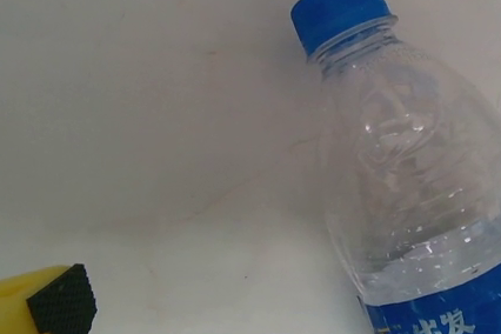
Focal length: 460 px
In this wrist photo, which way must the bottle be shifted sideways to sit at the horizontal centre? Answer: left
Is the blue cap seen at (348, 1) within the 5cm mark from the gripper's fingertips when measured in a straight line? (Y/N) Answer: N
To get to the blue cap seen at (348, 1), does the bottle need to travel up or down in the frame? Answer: up
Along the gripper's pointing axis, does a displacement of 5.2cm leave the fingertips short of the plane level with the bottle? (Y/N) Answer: N
